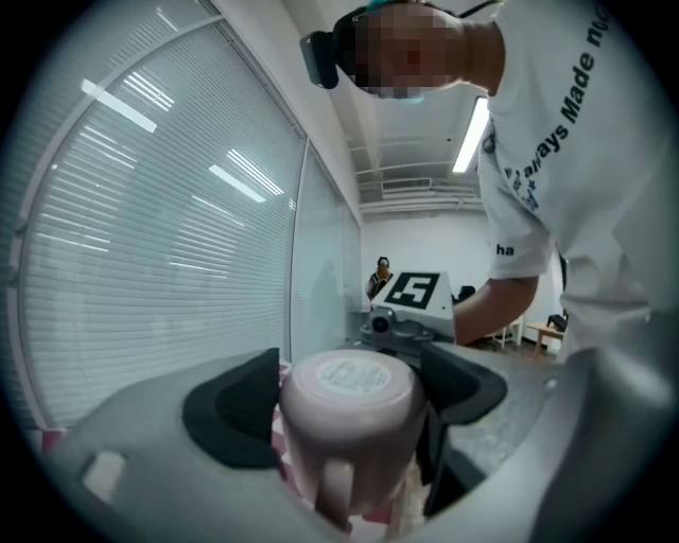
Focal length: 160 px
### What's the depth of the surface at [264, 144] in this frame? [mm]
678mm.

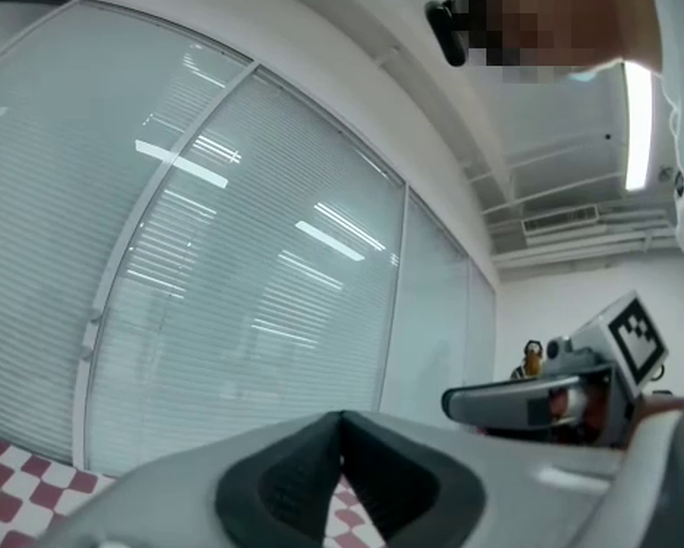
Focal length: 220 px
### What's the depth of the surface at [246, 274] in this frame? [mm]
658mm.

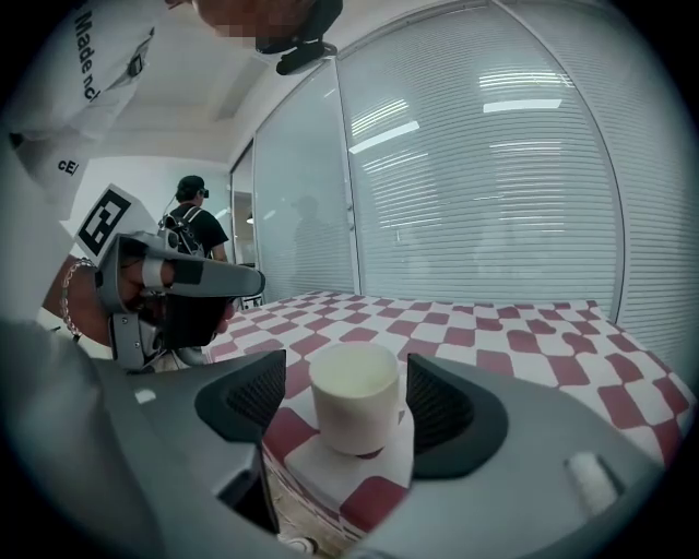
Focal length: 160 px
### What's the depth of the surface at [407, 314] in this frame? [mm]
464mm.

